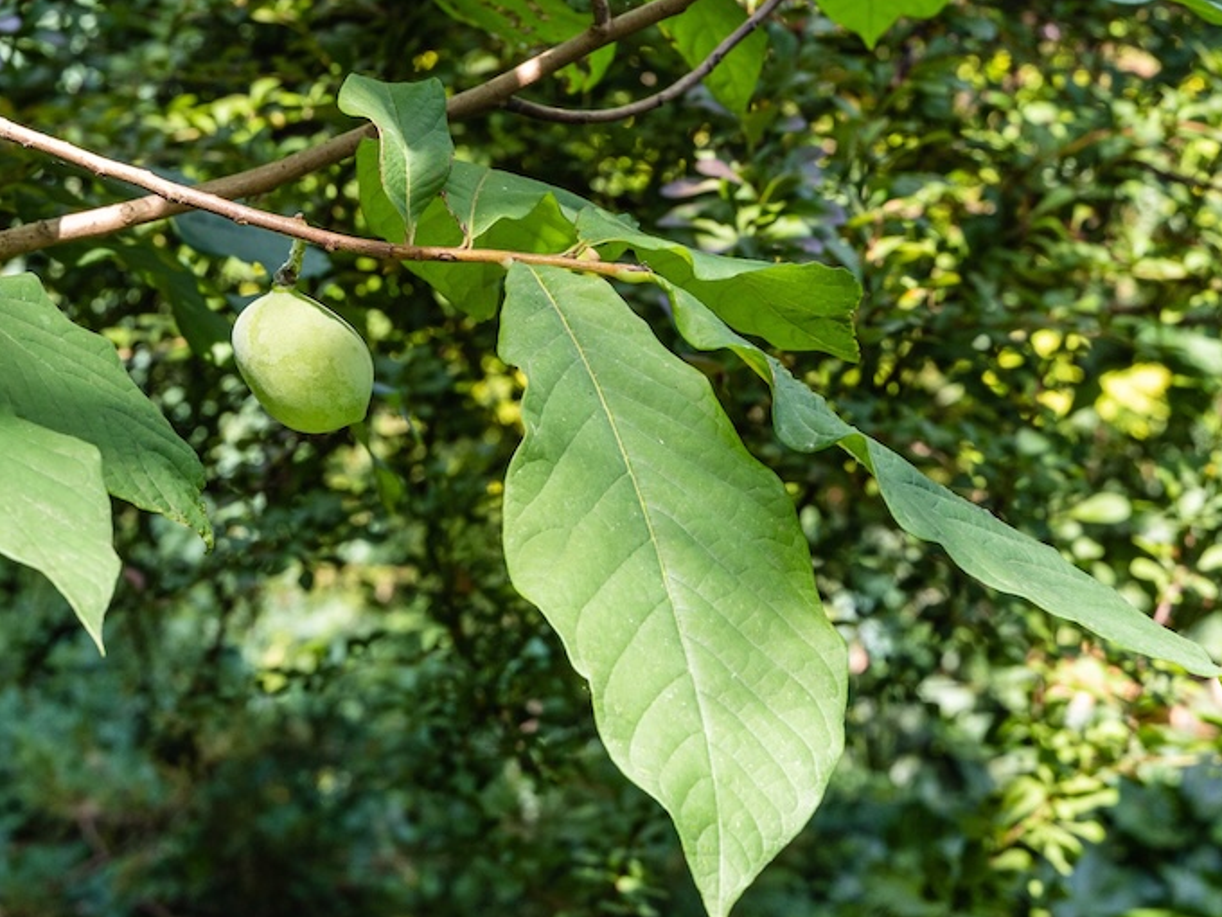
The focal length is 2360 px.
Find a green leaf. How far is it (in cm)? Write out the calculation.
Location: (667, 578)
Endpoints: (549, 270), (775, 853)
Apparent span = √((775 − 549)² + (853 − 270)²) = 625 px
True span ≈ 20.9 cm
Distance = focal length × true span ÷ apparent span = 2360 × 20.9 ÷ 625 = 78.9 cm
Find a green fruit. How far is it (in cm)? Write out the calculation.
Location: (302, 362)
Endpoints: (248, 306), (358, 419)
Apparent span = √((358 − 248)² + (419 − 306)²) = 158 px
True span ≈ 6.3 cm
Distance = focal length × true span ÷ apparent span = 2360 × 6.3 ÷ 158 = 94.1 cm
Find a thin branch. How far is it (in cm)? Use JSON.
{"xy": [710, 58], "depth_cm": 113.8}
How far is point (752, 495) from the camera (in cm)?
82.1
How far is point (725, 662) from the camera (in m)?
0.779
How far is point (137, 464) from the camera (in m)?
0.866
